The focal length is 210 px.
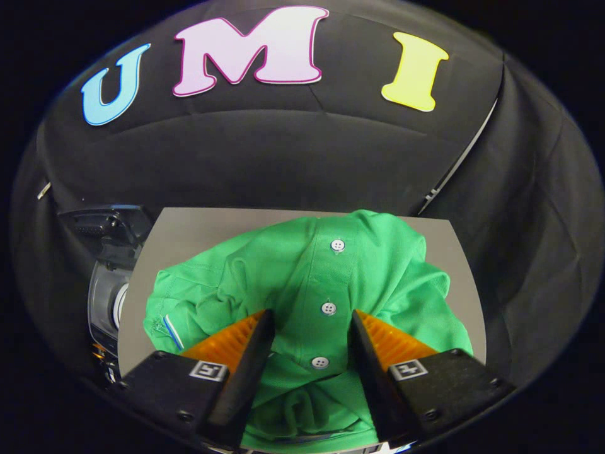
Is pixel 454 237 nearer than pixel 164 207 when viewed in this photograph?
Yes

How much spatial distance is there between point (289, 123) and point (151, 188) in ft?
1.718

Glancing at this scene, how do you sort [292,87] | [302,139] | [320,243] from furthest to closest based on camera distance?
[302,139] → [292,87] → [320,243]

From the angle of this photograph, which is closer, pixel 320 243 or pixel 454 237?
pixel 320 243

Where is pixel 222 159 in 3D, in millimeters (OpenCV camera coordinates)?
(-231, -222, 533)

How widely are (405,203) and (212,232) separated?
0.728 meters

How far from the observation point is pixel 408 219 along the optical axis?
0.762ft

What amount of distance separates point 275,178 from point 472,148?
67.0 cm

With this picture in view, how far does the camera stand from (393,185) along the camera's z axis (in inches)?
25.59

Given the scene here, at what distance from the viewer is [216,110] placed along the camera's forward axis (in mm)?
403

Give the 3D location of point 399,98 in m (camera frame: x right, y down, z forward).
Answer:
(0.237, -0.378, 0.381)

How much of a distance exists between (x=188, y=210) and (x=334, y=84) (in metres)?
0.438

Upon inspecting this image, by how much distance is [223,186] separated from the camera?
0.615 m

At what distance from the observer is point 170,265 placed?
0.594 feet

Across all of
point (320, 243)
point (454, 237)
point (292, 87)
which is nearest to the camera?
point (320, 243)

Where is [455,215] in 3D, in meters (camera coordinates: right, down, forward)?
(0.552, -0.053, 0.597)

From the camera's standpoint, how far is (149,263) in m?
0.181

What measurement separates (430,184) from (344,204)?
34.0 cm

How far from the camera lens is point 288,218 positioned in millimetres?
232

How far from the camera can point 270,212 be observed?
0.778ft

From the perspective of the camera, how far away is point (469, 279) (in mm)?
177

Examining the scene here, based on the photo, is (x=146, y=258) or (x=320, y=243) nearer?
(x=320, y=243)

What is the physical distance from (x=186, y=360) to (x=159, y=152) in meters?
0.640
